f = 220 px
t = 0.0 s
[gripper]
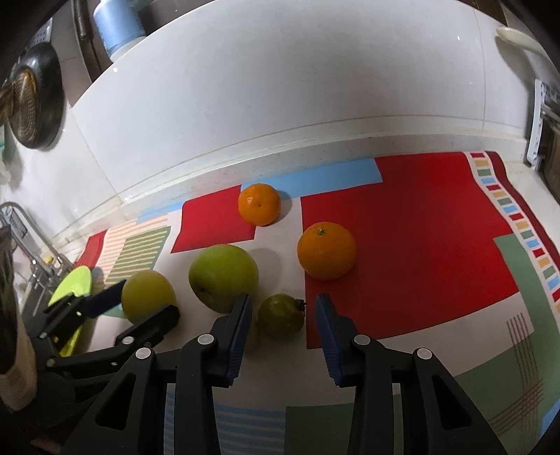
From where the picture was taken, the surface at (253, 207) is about 19.3 centimeters away.
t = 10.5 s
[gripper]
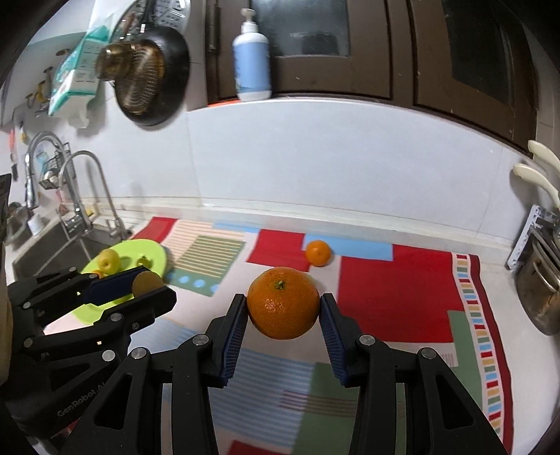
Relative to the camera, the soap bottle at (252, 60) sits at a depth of 25.7 centimeters.
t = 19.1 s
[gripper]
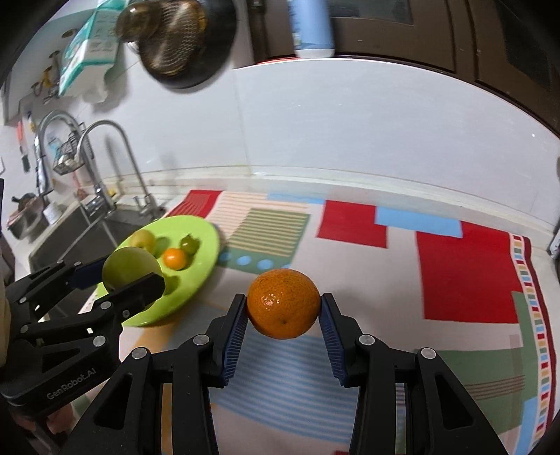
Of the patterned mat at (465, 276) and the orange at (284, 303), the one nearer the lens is the orange.
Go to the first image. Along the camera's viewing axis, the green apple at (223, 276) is 12.6 centimeters out.
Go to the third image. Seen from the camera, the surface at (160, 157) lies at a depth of 44.0 centimeters.
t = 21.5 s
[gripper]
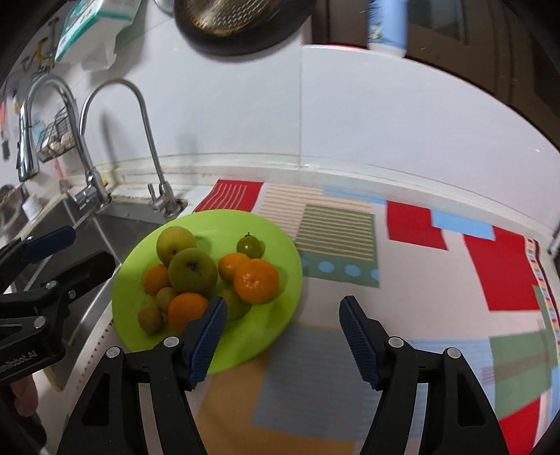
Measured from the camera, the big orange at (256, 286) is 17.9 centimeters away.
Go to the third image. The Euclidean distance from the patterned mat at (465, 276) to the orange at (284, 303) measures 27.7 centimeters.
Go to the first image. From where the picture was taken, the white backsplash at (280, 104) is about 20.3 centimeters away.
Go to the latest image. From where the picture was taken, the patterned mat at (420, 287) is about 21.4 centimeters away.
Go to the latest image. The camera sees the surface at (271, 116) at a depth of 30.0 centimeters.
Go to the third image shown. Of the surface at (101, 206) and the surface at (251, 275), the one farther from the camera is the surface at (101, 206).
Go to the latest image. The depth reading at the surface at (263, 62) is 23.8 centimeters.
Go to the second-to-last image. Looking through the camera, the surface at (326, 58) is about 21.8 centimeters away.
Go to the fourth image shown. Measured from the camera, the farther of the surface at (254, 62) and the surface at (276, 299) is the surface at (254, 62).
